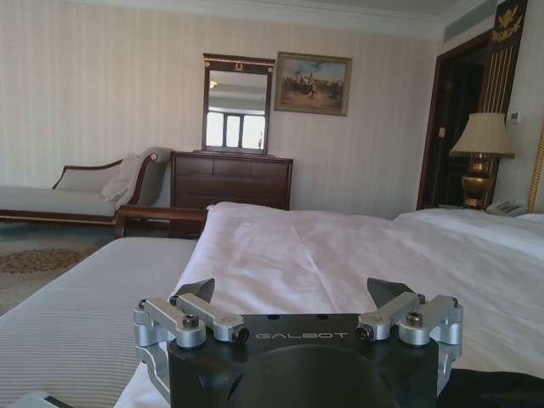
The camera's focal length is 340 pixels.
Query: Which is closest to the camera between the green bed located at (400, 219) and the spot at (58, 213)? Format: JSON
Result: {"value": null}
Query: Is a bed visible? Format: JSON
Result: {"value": true}
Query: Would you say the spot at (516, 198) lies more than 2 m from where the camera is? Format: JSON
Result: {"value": true}
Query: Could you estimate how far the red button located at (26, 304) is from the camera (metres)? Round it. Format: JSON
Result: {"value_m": null}
